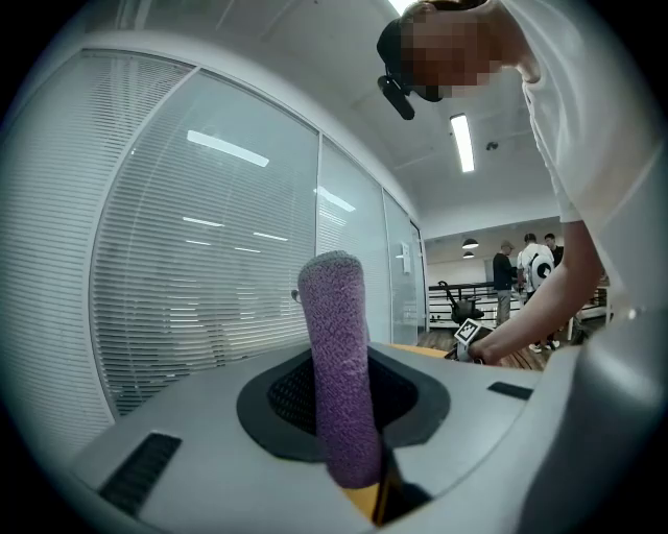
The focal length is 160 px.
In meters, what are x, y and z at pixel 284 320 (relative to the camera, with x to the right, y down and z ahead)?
(-0.281, 0.299, 0.789)

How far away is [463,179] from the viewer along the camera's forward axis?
110.81 inches

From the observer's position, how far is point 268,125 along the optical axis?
800 mm

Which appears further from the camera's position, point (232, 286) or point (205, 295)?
point (232, 286)

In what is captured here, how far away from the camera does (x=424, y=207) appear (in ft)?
11.387

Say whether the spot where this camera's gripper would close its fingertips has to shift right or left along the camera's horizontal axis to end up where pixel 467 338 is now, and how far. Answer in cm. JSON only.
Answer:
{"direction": "right", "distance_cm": 32.2}

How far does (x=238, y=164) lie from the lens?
0.666 meters

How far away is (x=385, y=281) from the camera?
1.708 metres

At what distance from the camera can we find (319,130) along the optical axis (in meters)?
1.139

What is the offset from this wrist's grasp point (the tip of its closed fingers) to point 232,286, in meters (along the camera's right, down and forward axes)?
(-0.473, 0.043, 0.510)

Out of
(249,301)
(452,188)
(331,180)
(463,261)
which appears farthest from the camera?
(463,261)

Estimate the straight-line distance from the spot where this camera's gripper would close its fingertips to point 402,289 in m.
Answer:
2.161

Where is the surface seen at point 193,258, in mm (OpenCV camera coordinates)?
(-582, -27, 509)

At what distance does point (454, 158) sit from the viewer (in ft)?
7.734

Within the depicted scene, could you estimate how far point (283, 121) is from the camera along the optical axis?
0.890 m

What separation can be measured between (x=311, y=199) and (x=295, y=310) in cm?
72.7

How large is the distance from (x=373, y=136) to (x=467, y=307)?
3.361 metres

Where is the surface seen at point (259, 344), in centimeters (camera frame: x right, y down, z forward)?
(-37.4, 38.5, 66.5)

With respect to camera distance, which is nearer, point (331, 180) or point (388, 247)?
point (331, 180)

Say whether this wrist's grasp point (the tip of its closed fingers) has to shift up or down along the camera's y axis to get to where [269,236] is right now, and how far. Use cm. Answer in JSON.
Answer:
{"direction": "up", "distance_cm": 20.3}

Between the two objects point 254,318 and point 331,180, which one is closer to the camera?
point 254,318

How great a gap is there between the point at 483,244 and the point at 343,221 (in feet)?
17.106

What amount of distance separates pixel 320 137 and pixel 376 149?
4.429ft

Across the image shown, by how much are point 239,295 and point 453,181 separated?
14.734ft

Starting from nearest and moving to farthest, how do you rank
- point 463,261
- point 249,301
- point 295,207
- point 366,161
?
point 249,301 → point 295,207 → point 366,161 → point 463,261

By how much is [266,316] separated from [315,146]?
130.2cm

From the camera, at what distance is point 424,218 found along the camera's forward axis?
3465mm
